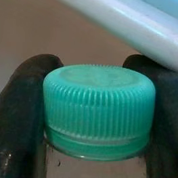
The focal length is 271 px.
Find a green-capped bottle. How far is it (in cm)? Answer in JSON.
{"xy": [98, 108], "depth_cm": 6.2}
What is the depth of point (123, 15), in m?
0.071
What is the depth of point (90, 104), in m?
0.063
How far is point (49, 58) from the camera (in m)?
0.084
